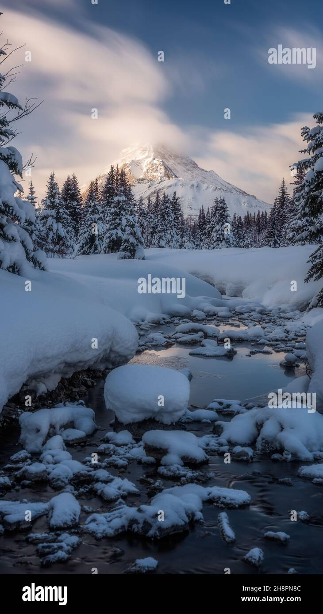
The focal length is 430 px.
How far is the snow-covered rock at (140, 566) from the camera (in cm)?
455.5
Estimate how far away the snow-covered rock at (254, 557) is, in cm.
466.4
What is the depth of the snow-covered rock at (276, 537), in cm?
507.0
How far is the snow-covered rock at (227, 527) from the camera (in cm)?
516.8
